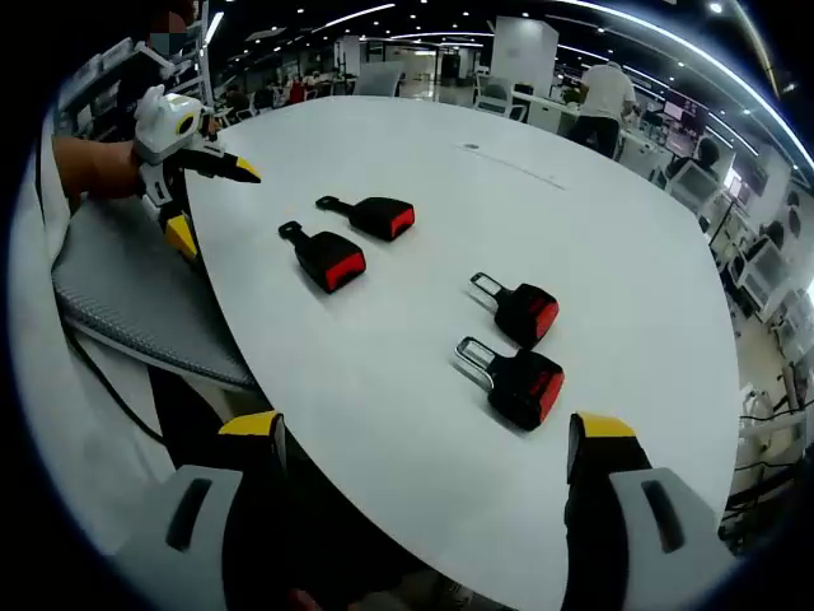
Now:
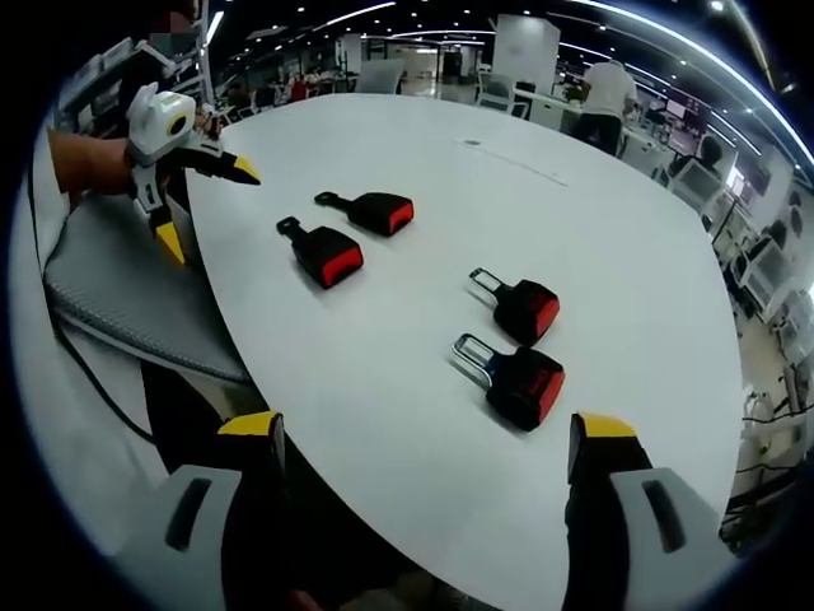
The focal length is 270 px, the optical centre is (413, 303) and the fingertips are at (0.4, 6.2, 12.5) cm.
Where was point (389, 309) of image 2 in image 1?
[392, 316]
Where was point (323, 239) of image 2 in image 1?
[326, 244]
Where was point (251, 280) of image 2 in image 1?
[255, 283]
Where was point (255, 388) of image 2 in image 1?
[260, 392]
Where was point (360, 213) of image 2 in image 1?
[362, 217]
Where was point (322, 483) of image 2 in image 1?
[327, 482]
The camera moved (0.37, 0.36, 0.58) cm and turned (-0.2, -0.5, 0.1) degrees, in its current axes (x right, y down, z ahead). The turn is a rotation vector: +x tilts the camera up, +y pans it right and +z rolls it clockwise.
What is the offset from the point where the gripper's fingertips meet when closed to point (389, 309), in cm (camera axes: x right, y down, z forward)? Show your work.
Same point in image 1: (392, 316)
Lens distortion: small
With the camera's turn undone = (392, 316) rotated by (0.2, 0.5, -0.1) degrees = (394, 315)
Shift in y = 315 - 309 = 6 px, too small to triangulate
Depth by eye ≈ 24.7 cm
Right of the camera = (x - centre x) · depth / focal length = (389 - 413) · 24.7 / 270 = -2.2 cm
Down from the camera = (y - centre y) · depth / focal length = (309 - 303) · 24.7 / 270 = 0.5 cm
Offset = (right, down, depth) - fingertips = (-2.2, 0.5, 24.7) - (0.4, 6.2, 12.5) = (-2.6, -5.7, 12.2) cm
Between the fingers? no
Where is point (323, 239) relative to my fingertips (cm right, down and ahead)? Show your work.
Same point in image 1: (326, 244)
Lens distortion: small
With the camera's turn undone = (326, 244) rotated by (0.2, 0.5, -0.1) degrees = (328, 243)
Shift in x = 328 - 323 = 5 px, too small to triangulate
Depth by eye ≈ 26.1 cm
Right of the camera ≈ -9.2 cm
Down from the camera ≈ -6.5 cm
Offset = (right, down, depth) - fingertips = (-9.2, -6.5, 26.1) - (0.4, 6.2, 12.5) = (-9.6, -12.7, 13.6) cm
Between the fingers? no
